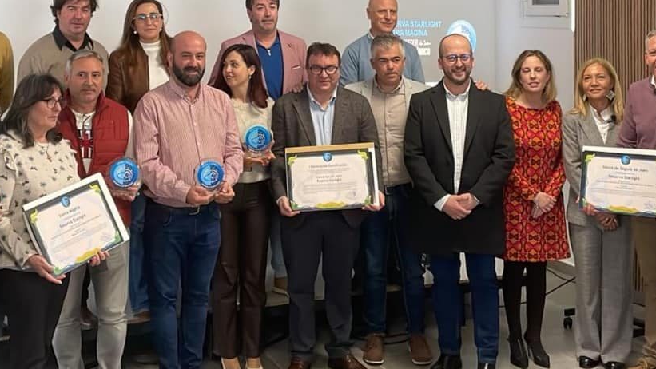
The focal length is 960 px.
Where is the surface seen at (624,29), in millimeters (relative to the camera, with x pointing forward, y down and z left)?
(5647, -901, -1717)

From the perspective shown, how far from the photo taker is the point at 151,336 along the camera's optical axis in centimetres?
520

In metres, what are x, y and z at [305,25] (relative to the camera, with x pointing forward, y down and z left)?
(6.14, -1.02, 0.14)

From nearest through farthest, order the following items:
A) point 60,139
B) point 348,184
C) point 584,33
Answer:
point 60,139 → point 348,184 → point 584,33

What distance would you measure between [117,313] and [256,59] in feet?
4.40

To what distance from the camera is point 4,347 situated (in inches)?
193

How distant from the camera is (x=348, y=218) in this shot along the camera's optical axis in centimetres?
461

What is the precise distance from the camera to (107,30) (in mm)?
5519

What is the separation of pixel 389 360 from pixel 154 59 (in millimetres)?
1965

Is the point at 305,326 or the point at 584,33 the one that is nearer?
the point at 305,326

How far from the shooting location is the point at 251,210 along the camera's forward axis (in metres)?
4.63

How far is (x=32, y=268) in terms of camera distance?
3.65 m

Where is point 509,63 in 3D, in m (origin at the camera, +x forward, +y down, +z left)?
(6.96, -0.87, -1.30)

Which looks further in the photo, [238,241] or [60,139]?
[238,241]

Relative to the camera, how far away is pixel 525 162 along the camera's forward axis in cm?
470

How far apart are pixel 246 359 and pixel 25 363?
1.39 meters

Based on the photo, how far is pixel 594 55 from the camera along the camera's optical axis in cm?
587

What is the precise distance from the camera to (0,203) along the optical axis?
3586 millimetres

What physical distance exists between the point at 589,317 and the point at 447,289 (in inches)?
30.6

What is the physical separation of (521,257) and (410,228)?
0.56 meters

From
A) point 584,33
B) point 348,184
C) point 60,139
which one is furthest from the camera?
point 584,33

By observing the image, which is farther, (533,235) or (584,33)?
(584,33)

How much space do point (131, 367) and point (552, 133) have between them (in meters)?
2.44
